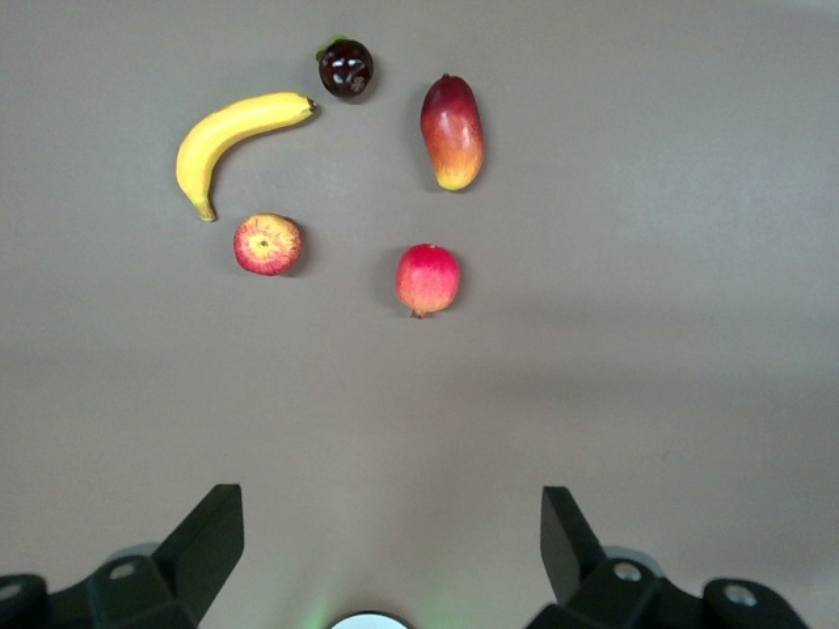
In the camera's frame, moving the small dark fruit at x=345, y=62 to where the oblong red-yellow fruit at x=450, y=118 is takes 11 centimetres right, 6 centimetres down and 0 centimetres back.
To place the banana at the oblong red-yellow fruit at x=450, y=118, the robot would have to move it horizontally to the right in the image.
